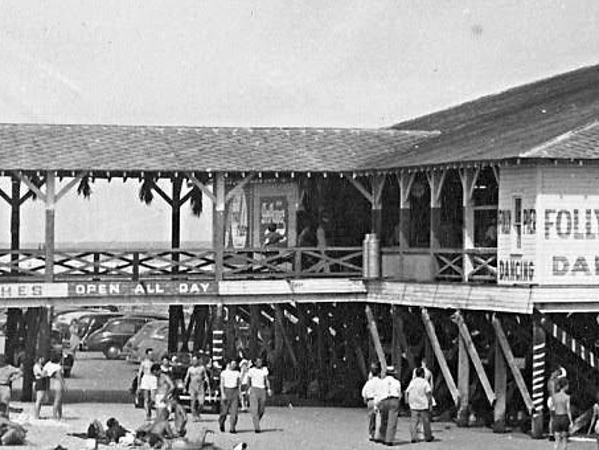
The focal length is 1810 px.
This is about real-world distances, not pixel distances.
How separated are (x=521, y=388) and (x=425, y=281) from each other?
14.2 ft

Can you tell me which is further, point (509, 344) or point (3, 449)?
point (509, 344)

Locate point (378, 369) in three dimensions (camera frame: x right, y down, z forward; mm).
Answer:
(1645, 3003, 37571)

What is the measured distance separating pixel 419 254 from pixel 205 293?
14.8 ft

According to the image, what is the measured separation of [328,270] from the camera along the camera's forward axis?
126 ft

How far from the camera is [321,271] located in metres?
39.0

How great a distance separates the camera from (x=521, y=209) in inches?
1272

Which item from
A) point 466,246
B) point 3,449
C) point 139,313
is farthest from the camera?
point 139,313

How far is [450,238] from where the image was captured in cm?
3739

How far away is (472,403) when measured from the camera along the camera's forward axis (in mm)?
34730

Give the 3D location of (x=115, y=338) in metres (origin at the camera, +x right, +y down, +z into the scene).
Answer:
(-5.65, 3.47, 55.79)

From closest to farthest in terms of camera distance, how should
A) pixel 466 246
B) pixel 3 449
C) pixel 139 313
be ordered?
pixel 3 449
pixel 466 246
pixel 139 313

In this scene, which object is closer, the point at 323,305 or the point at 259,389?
the point at 259,389

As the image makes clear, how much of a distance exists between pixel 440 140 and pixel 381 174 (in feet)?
8.66

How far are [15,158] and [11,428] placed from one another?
8.42 m

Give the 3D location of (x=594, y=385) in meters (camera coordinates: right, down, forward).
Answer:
(5.50, 3.00, 33.73)

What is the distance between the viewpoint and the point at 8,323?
40.6 metres

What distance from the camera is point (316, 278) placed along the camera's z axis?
38218 mm

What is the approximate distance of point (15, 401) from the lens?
37.4m

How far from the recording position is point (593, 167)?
31982mm

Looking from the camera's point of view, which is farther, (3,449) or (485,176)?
(485,176)

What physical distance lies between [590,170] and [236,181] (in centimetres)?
1060

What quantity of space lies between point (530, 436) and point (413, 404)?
7.66ft
